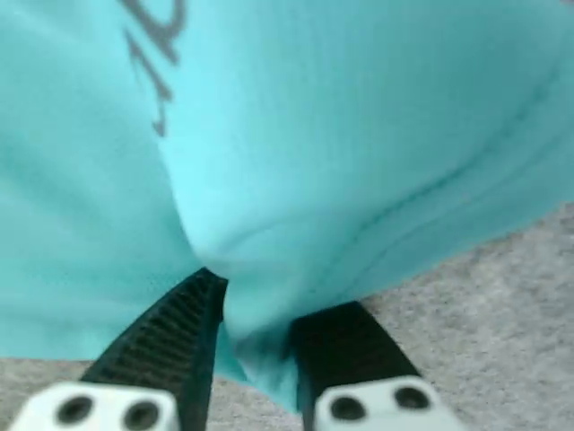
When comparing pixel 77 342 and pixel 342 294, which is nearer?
pixel 342 294

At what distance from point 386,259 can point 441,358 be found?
2.34 inches

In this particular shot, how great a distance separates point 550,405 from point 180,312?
166 millimetres

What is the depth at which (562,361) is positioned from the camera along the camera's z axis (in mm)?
148

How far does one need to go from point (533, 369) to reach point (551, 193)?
0.087 metres

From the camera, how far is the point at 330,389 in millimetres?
80

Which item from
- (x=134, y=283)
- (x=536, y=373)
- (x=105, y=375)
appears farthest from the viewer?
(x=536, y=373)

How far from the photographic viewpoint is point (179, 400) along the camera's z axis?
76 millimetres

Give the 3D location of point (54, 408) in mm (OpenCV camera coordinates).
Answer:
(-40, 34, 71)

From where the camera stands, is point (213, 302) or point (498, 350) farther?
point (498, 350)

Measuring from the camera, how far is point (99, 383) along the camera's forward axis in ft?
0.257

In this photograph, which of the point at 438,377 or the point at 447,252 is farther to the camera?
the point at 438,377

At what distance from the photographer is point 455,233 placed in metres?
0.106

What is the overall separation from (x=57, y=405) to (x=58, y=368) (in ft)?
0.306

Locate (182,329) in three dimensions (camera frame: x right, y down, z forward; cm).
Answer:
(-2.3, 2.7, 9.4)

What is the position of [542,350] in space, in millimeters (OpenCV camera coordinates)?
(91, 49, 143)

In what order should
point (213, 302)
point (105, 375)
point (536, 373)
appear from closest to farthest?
point (105, 375), point (213, 302), point (536, 373)

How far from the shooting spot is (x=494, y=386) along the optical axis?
0.521 feet

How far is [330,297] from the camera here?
0.113 meters

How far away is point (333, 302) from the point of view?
0.113 m

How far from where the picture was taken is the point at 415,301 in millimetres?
127

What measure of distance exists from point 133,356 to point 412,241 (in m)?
0.073

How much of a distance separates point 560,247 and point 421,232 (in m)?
0.041
